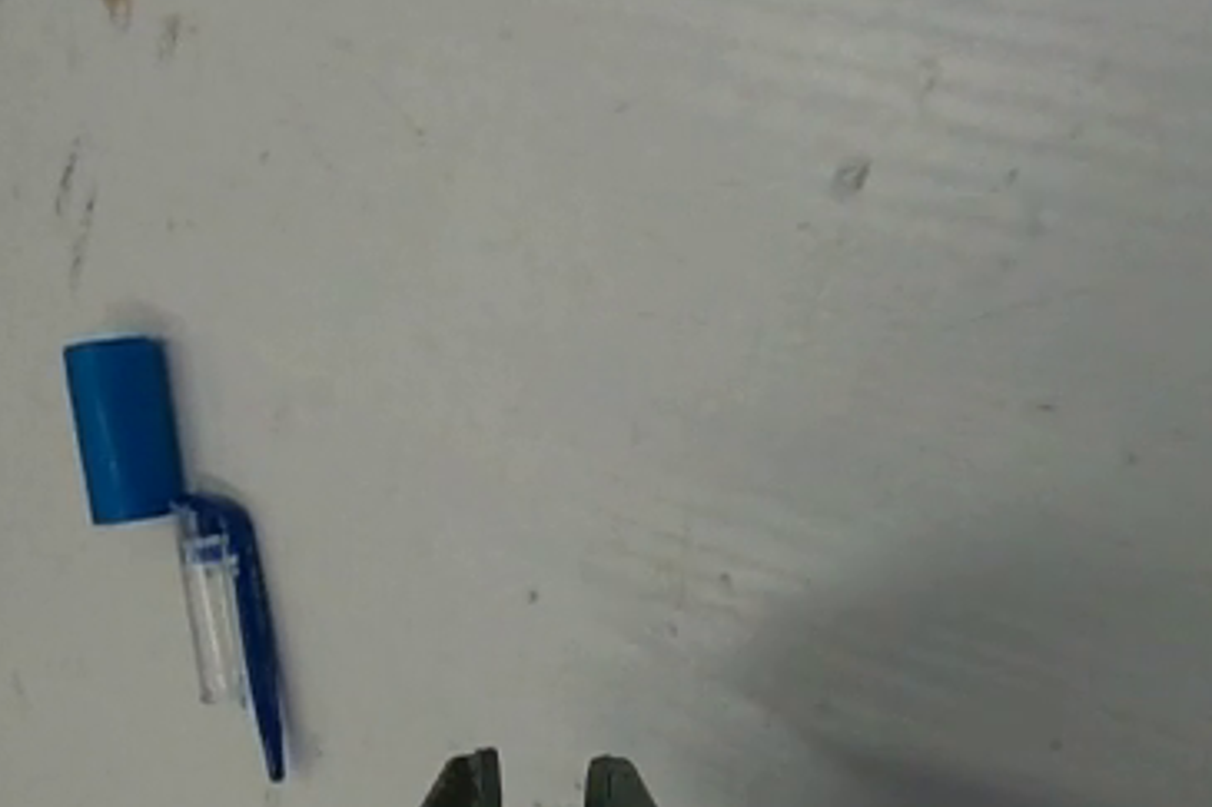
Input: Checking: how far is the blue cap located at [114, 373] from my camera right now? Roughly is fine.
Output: Depth: 22 cm.
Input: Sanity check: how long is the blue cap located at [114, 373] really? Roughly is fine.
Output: around 3 cm
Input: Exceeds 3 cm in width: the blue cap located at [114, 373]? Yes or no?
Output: no
